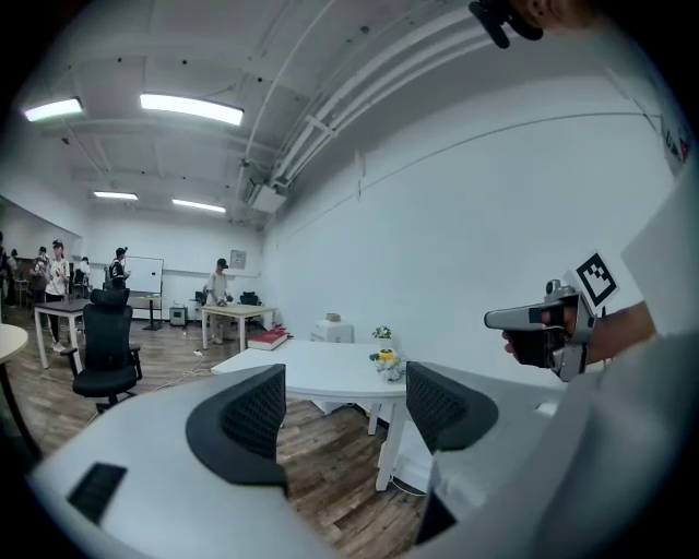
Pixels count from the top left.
For this image, determine the depth of the surface at <441, 234>. About 961 mm from the camera.
How far does the surface at <476, 246> lie from the point of view of this shot? 791 mm, roughly.
Looking at this photo, what's the depth of the surface at <294, 388>? The camera is 562 mm from the surface at <294, 388>.
